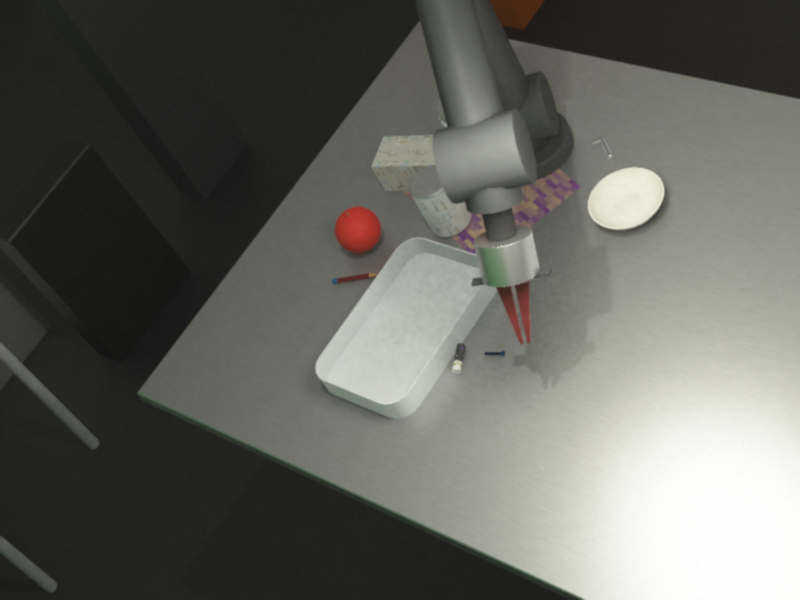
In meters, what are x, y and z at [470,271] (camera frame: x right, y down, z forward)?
(0.116, -0.047, 2.569)

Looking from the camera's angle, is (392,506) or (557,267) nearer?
(392,506)

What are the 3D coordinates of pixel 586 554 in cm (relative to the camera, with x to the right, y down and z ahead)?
(26.0, 35.5, 217.4)

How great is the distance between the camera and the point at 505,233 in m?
2.197

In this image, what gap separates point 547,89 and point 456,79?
1.502 feet

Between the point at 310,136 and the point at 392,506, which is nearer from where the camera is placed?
the point at 392,506

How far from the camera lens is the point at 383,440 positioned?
243.3cm

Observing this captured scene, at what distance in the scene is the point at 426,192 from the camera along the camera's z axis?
2.562m

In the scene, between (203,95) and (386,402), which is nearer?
(386,402)

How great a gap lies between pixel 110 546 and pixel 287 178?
3.570 feet

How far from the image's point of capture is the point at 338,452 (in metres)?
2.453

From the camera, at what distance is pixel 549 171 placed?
262.2cm

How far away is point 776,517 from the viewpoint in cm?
209.6

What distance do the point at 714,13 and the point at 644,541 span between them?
202.8 cm

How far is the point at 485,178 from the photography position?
84.13 inches

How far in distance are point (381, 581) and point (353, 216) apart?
0.924m

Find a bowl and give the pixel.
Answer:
[626,198]

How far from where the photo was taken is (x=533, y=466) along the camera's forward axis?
229.6 centimetres

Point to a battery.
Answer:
(458, 358)
